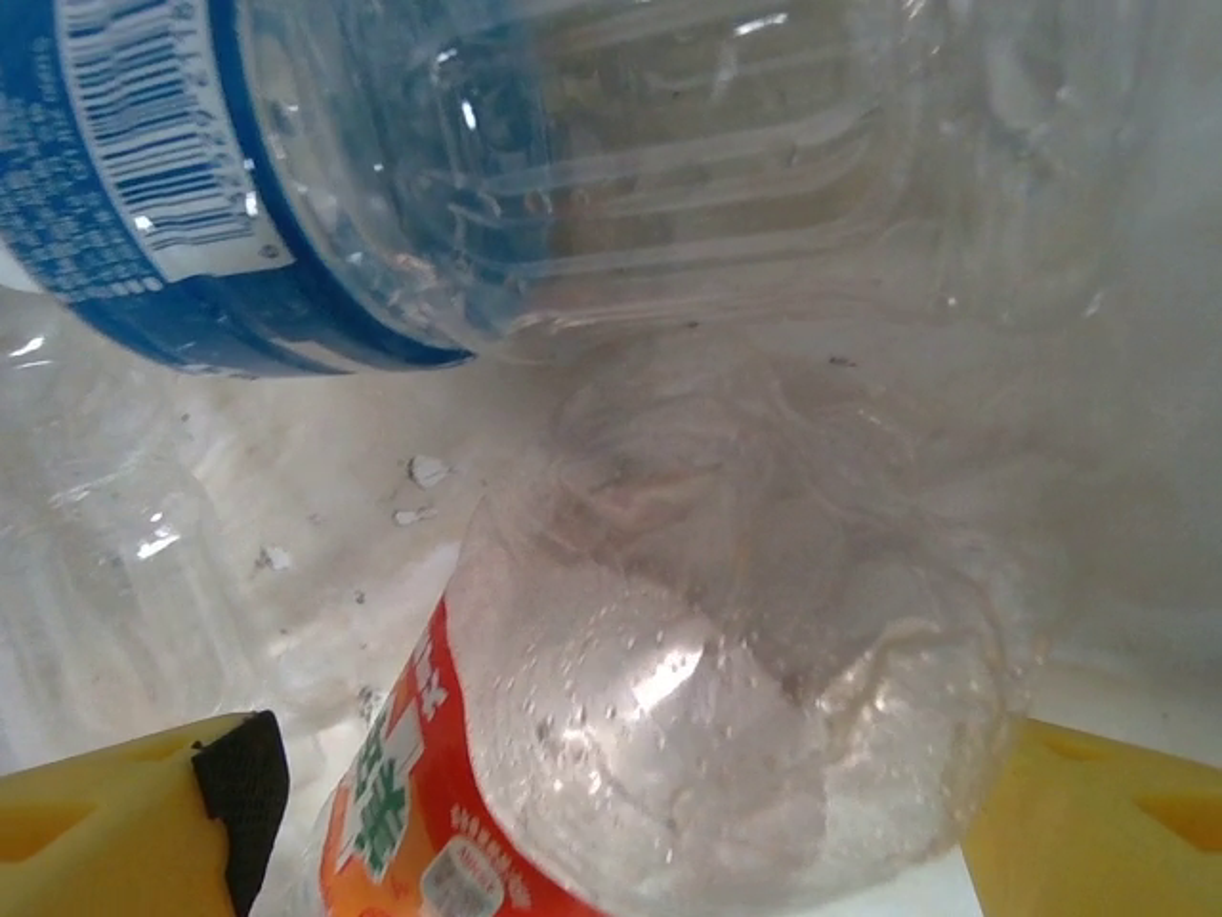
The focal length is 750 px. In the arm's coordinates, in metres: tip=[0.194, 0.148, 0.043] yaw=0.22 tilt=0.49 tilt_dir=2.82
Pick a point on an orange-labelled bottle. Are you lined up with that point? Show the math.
Orange-labelled bottle: pixel (669, 767)
Spot straight below the gripper: (616, 750)
Error right in the image ≈ 0.013 m
Error up in the image ≈ 0.012 m (measured parallel to the ground, though from here the point appears below the landing spot)
Image right, in the arm's axes = (cos(yaw), sin(yaw)) = (cos(0.22), sin(0.22)) = (0.976, 0.218)
Image up, in the arm's axes = (-sin(yaw), cos(yaw)) = (-0.218, 0.976)
Move = error right × image right + error up × image up = 0.013 × (0.976, 0.218) + 0.012 × (-0.218, 0.976) = (0.010, 0.015) m
Goal = tip + move = (0.194, 0.148) + (0.010, 0.015) = (0.204, 0.163) m
Distance to move = √(0.010² + 0.015²) = 0.018 m
Lined up (within 0.02 m)? 0.018 < 0.02, so yes
